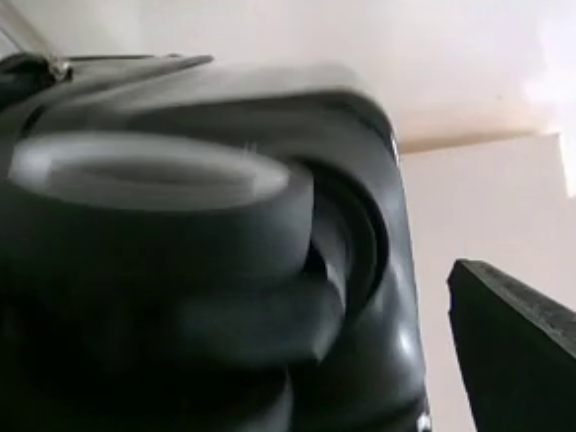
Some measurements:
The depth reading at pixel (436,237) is 950 mm.
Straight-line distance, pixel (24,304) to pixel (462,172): 856 mm.
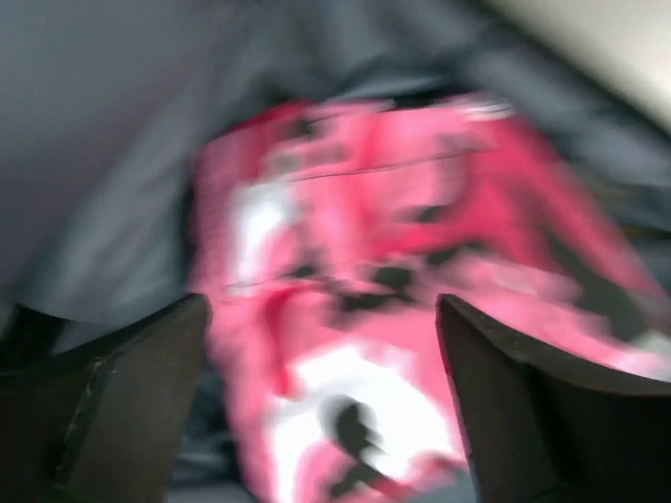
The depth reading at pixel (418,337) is 252 mm.
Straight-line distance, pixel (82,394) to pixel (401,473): 224 mm.
